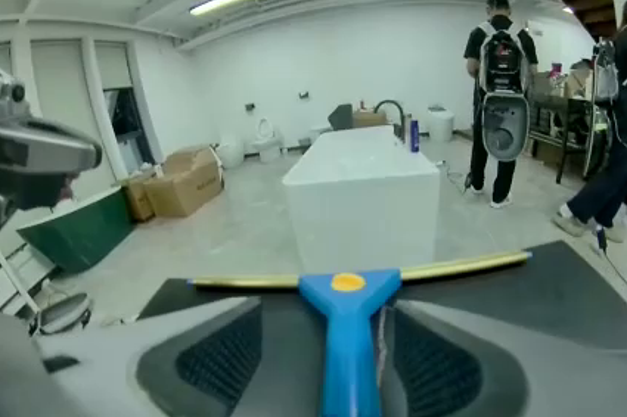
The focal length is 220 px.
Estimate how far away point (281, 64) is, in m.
3.65
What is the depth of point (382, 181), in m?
0.97
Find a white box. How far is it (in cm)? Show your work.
Position in the image: (360, 187)
Opposite edges: (286, 203), (438, 193)
Span in the image = sqrt((438 - 286)^2 + (203 - 193)^2) = 152 px
Real span: about 72.3 cm
Depth = focal length * real span / span in the image = 220 * 72.3 / 152 = 104.6 cm
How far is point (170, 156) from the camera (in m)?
2.43
